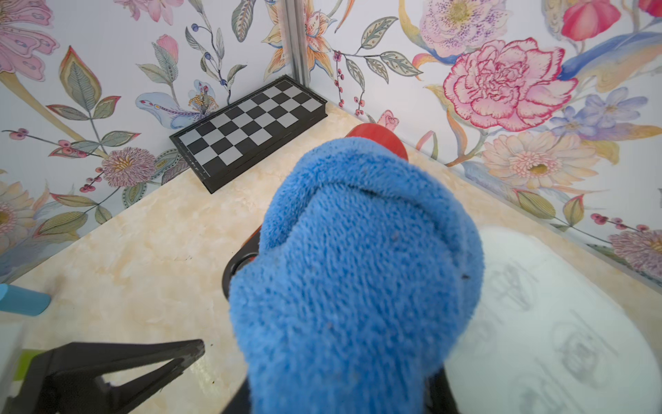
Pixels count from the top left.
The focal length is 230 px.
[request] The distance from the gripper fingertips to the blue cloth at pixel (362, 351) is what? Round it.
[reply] 2 inches.
